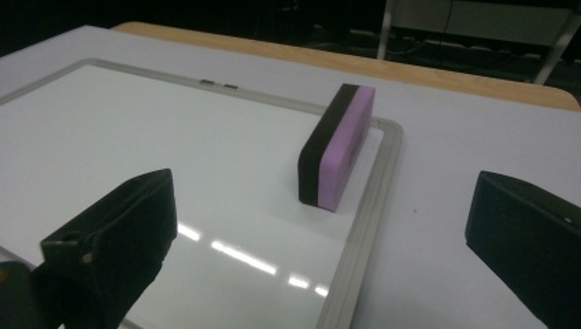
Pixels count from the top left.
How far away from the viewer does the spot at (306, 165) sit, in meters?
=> 0.201 meters
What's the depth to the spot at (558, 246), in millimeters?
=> 63 millimeters
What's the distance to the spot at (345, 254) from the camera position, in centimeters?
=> 19.7 centimeters
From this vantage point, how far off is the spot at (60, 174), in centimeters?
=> 26.0 centimeters
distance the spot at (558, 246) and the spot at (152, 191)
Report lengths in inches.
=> 3.6 inches
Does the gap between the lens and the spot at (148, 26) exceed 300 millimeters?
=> Yes
